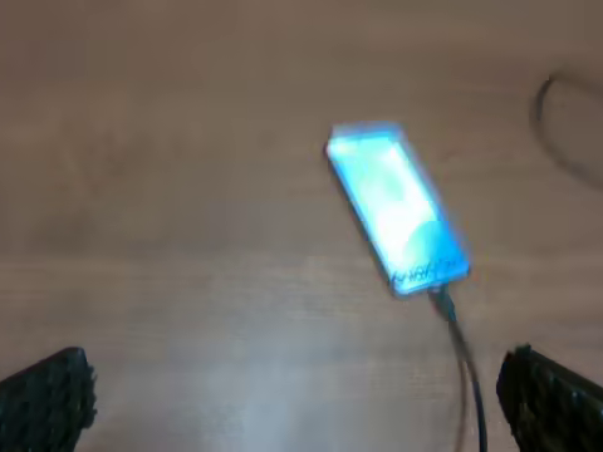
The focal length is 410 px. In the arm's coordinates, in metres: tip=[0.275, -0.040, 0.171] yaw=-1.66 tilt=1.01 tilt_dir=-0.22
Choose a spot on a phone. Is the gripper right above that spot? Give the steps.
Phone: pixel (420, 251)
Where the gripper would land: (225, 430)
Offset right in the image ~ 0.147 m
Offset up in the image ~ 0.136 m
Image right, in the arm's axes = (cos(yaw), sin(yaw)) = (cos(-1.66), sin(-1.66)) = (-0.089, -0.996)
Image up, in the arm's axes = (-sin(yaw), cos(yaw)) = (0.996, -0.089)
Move = offset right * image right + offset up * image up = 0.147 * (-0.089, -0.996) + 0.136 * (0.996, -0.089) = (0.122, -0.159) m
Target = tip + move = (0.275, -0.040) + (0.122, -0.159) = (0.397, -0.199) m
Length of the move = sqrt(0.122**2 + (-0.159)**2) = 0.200 m
Lined up (within 0.02 m)? 0.200 >= 0.02, so no
